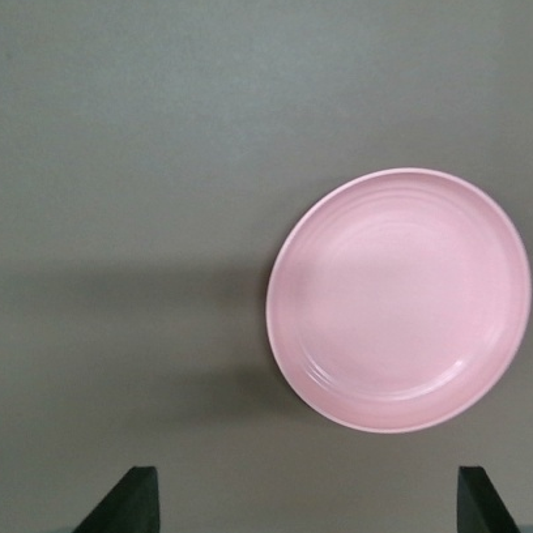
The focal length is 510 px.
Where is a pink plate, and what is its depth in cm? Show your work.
Location: (399, 290)
Endpoints: (267, 300), (529, 300)
Size in pixels = 529 − 267 = 262 px
Actual size ≈ 19.9 cm
Depth = focal length × actual size / size in pixels = 510 × 19.9 / 262 = 38.7 cm
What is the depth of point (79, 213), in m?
0.329
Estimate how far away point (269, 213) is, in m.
0.354
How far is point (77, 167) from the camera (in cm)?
32.2
